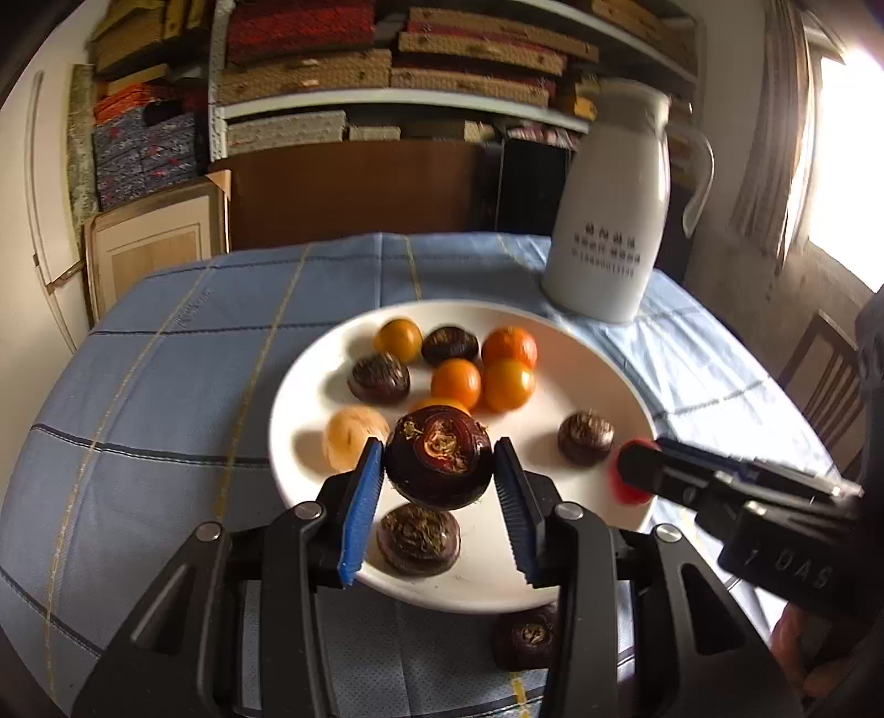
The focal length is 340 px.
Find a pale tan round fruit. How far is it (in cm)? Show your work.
Pixel: (351, 427)
Endpoints: (325, 457), (377, 411)
Size in the image = √((377 − 325)² + (457 − 411)²) = 69 px
Physical size ≈ 4.0 cm
Depth = focal length × physical size ÷ size in the image = 340 × 4.0 ÷ 69 = 19.7 cm
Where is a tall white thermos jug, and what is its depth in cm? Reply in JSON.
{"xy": [615, 198], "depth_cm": 30.0}
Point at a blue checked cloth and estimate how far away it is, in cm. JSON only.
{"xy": [200, 372], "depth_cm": 25.8}
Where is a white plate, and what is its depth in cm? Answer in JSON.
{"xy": [575, 377], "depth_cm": 26.9}
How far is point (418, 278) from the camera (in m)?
0.425
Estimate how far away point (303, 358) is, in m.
0.230
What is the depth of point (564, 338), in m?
0.285
